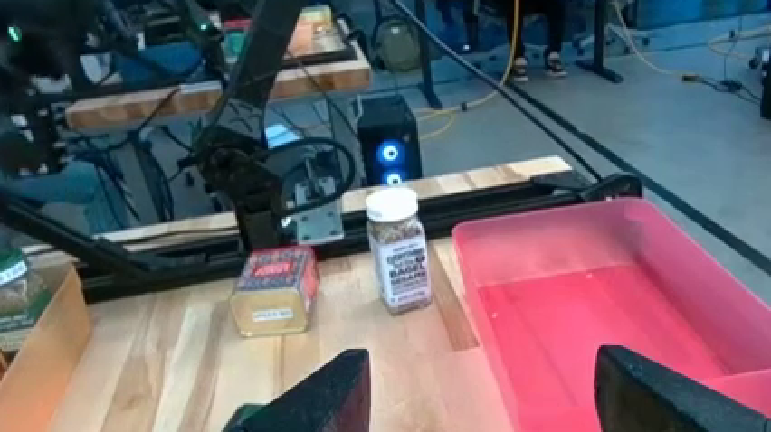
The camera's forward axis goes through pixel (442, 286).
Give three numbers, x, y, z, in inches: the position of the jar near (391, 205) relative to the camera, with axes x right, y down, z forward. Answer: -1.7, -2.8, 20.2
